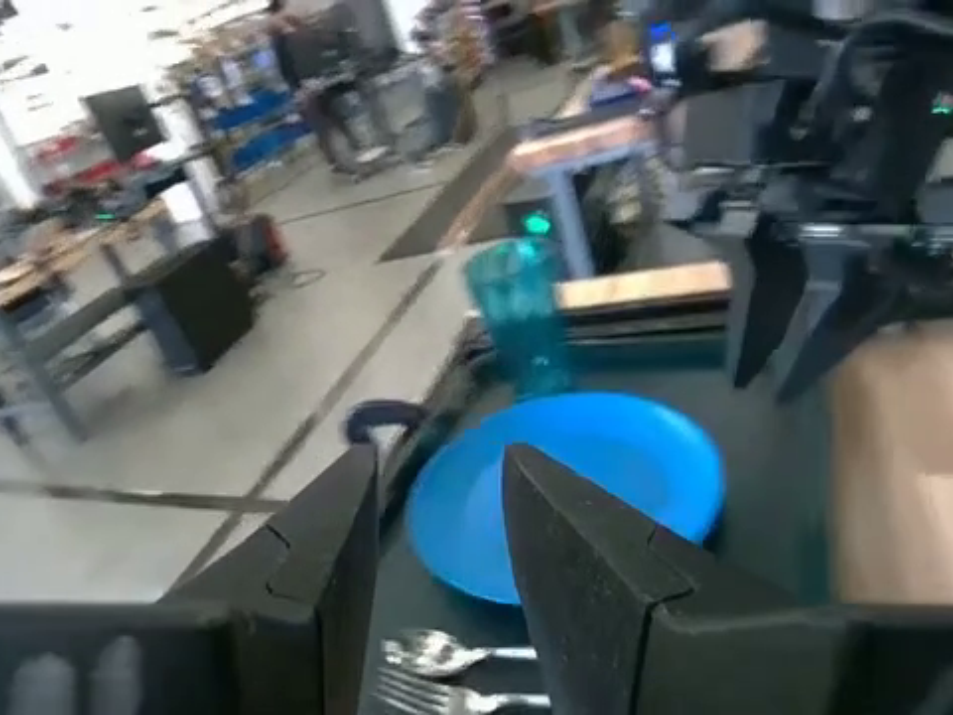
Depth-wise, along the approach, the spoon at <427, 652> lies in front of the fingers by 24.9 cm.
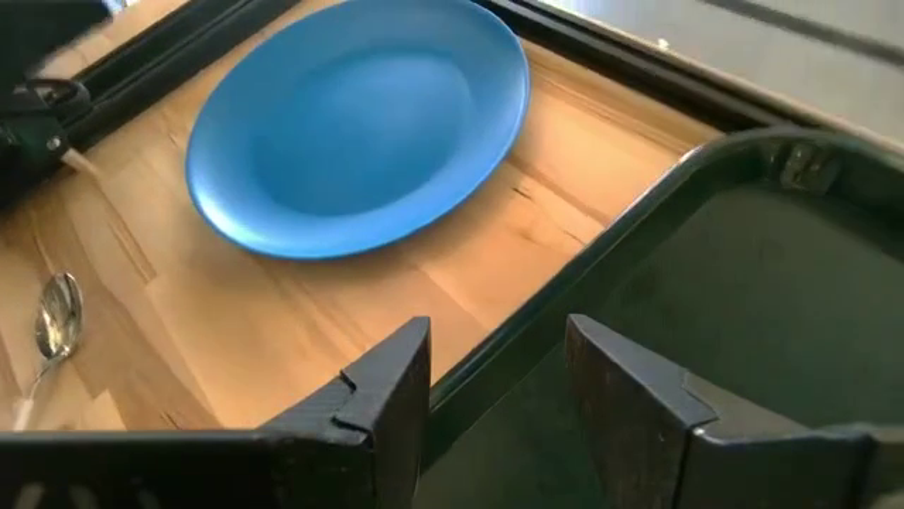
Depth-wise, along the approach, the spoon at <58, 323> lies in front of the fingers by 16.6 cm.
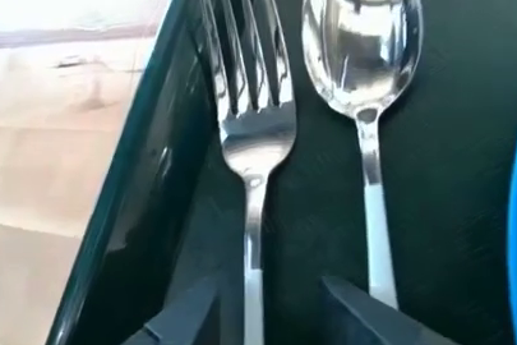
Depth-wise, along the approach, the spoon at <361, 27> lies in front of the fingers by 4.1 cm.
